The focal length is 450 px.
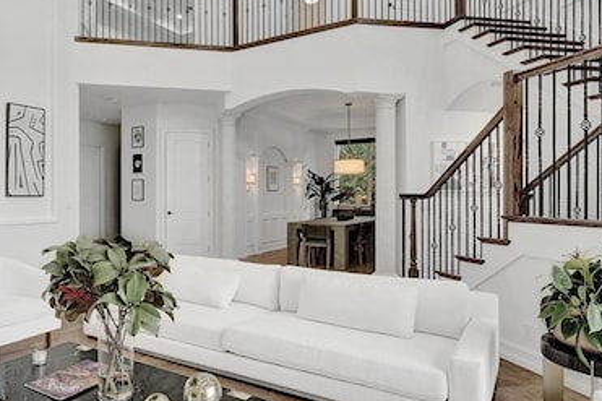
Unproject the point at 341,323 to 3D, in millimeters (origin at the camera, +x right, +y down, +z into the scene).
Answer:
(240, 810, 3060)

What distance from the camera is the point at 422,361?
255 centimetres

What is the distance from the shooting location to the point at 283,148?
9.94m

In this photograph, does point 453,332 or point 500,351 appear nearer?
point 453,332

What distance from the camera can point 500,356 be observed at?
3883 mm

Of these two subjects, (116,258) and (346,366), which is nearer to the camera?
(116,258)

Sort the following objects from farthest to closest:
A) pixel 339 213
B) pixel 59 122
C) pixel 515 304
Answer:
pixel 339 213 > pixel 59 122 > pixel 515 304

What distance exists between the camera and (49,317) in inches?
126

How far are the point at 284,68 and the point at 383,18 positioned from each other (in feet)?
4.86

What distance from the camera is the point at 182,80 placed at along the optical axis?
6.18 meters

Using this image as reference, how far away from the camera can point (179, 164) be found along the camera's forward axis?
739 centimetres

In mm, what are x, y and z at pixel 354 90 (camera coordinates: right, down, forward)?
(612, -1370, 5866)

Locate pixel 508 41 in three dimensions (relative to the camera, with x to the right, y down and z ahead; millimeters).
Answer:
(2214, -1750, 5514)

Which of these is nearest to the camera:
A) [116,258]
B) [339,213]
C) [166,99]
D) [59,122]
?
[116,258]

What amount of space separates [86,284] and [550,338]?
7.62 ft

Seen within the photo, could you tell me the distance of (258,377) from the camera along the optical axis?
113 inches

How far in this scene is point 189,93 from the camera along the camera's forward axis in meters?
6.51

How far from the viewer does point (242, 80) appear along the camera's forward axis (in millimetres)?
6461

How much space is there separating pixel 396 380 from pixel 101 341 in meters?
1.55

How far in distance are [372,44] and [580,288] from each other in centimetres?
424

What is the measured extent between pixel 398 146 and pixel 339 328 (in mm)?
3775

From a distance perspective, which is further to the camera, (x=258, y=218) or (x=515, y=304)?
(x=258, y=218)

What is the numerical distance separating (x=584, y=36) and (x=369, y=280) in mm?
4232
